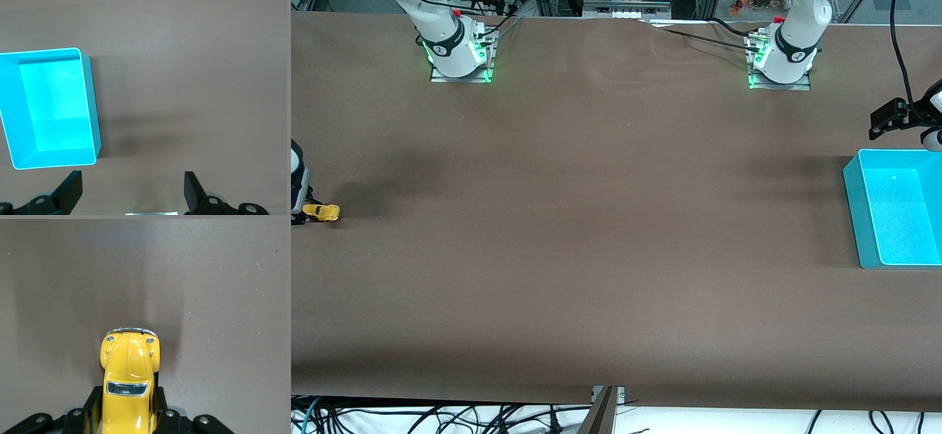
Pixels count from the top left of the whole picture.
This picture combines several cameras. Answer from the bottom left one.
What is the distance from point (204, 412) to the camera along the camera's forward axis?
0.565ft

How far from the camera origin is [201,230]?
0.157 meters

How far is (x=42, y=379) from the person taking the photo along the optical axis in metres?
0.167

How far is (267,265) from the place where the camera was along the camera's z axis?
6.32 inches

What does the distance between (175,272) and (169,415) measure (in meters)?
0.109

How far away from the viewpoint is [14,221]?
0.154 metres

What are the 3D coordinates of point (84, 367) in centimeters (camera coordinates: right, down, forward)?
(-5.1, 3.6, 16.7)

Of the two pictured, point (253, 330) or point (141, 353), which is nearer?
point (141, 353)

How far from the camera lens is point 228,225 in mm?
157

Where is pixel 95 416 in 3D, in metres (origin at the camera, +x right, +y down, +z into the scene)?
(-0.033, 0.062, 0.130)

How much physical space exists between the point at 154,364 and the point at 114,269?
83 millimetres

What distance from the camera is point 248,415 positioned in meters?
0.174

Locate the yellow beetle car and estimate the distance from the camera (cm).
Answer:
(128, 371), 13.8 cm

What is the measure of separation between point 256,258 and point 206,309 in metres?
0.059

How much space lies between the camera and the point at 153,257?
159 mm

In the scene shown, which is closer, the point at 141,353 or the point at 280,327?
the point at 141,353

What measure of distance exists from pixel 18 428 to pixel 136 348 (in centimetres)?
8.3
